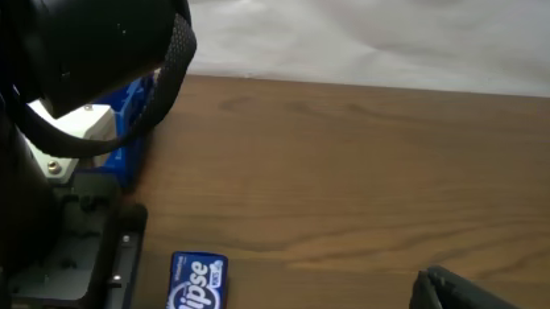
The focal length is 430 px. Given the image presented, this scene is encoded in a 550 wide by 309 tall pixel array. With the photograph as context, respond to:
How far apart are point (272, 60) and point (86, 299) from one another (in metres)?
0.479

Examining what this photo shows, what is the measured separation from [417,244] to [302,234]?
9.3cm

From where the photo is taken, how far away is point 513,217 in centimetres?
42.3

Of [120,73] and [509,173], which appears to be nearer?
[120,73]

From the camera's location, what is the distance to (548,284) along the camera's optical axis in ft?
1.177

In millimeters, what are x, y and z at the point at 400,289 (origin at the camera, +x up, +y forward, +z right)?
(-97, 330, 88)

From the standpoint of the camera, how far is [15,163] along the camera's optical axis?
0.489 ft

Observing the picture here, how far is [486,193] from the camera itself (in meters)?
0.450

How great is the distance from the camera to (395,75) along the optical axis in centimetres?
63.3

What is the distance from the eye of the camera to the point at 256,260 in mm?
332

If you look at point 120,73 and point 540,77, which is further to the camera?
point 540,77

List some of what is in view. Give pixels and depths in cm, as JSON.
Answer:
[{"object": "blue gum pack", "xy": [194, 308], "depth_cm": 26.0}]

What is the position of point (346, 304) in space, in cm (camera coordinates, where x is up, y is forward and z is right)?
(-10.3, 31.2, 4.8)

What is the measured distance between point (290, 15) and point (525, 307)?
40.1cm

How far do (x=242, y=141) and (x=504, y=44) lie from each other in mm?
397

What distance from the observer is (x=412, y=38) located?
603 millimetres

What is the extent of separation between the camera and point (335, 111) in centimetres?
56.1

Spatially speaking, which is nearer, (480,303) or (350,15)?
(480,303)
